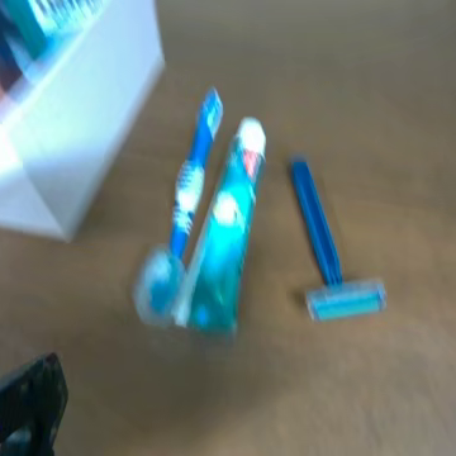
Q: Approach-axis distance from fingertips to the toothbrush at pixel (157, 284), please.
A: 113 millimeters
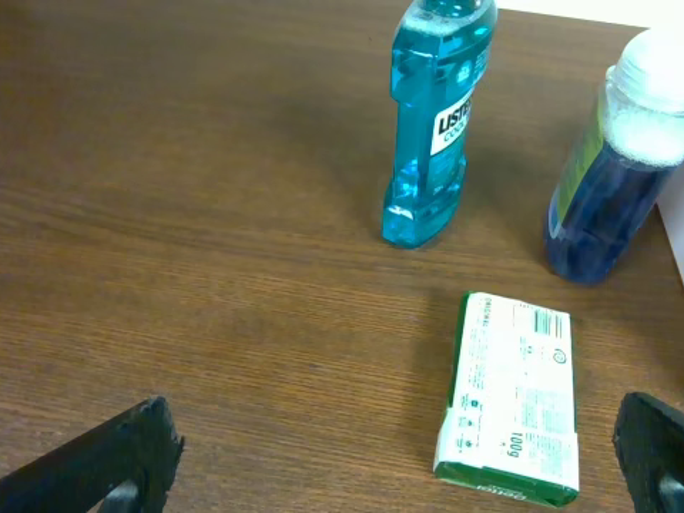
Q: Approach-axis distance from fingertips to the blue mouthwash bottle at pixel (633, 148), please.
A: 142 millimeters
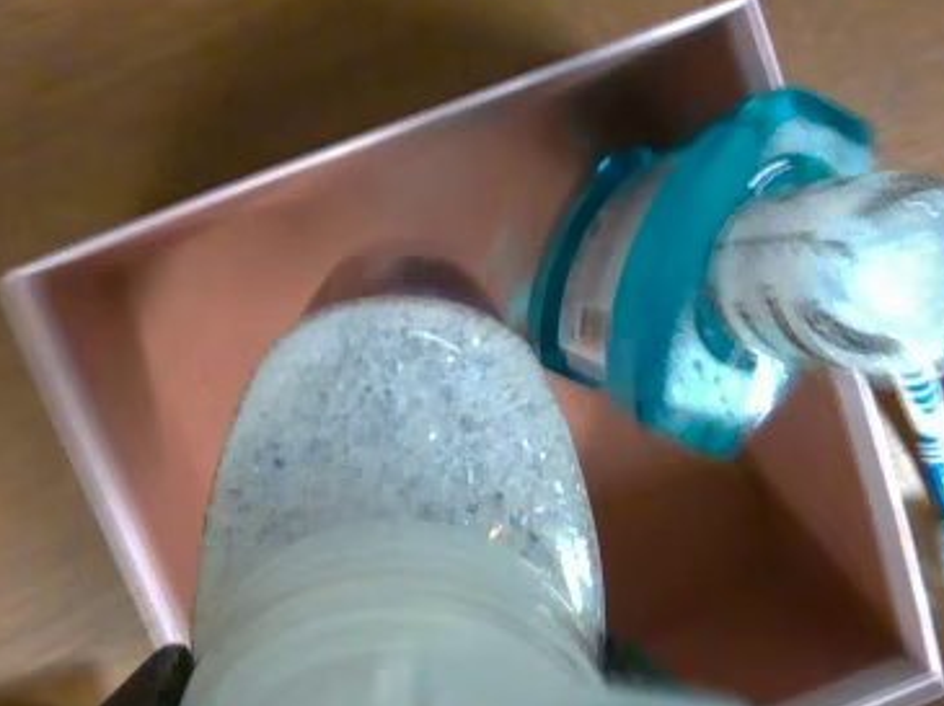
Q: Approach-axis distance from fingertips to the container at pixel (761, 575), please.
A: 178 millimeters
